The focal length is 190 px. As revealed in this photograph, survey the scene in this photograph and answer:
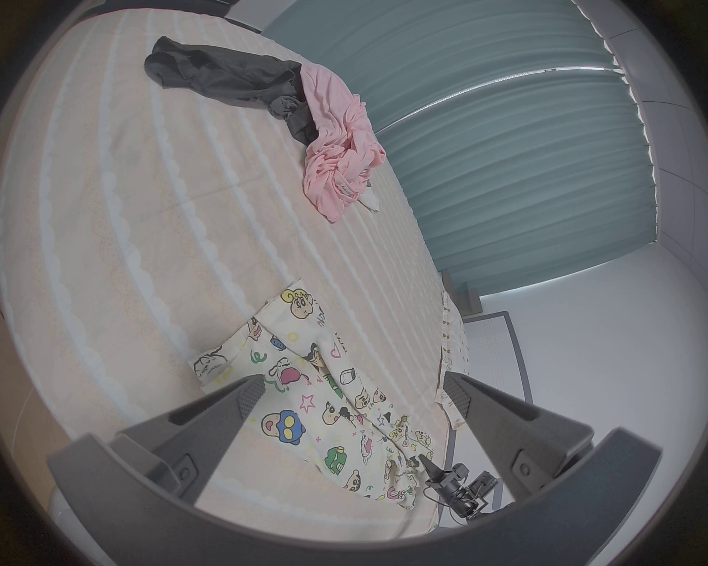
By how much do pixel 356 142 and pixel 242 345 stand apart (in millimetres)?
397

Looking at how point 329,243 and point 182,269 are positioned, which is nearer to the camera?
point 182,269

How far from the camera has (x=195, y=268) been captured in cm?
16.2

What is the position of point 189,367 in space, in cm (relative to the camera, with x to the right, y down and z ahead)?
(-15.1, 7.8, 13.4)

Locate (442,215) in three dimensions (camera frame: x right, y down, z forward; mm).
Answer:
(709, -541, 1392)

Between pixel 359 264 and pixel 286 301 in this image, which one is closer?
pixel 286 301

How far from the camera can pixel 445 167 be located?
1183 millimetres

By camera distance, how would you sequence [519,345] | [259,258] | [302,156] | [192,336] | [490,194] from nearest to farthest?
1. [192,336]
2. [259,258]
3. [302,156]
4. [519,345]
5. [490,194]

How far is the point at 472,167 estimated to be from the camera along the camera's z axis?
1107 millimetres

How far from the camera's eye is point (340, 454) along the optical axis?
0.23 meters

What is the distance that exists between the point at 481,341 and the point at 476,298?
1.634 feet

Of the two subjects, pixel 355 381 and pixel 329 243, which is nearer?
pixel 355 381

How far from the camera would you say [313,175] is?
323mm

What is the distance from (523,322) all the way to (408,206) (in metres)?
1.21

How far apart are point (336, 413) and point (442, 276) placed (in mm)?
1672

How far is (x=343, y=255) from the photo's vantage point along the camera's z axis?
387mm

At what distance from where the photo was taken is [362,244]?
1.539 feet

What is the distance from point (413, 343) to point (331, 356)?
1.394 ft

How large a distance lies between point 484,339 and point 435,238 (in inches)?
35.14

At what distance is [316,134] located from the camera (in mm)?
381

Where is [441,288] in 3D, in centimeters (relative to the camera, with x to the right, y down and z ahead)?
(60.8, 3.5, 125.2)

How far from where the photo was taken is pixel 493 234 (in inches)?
51.55

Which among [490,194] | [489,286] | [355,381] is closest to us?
[355,381]
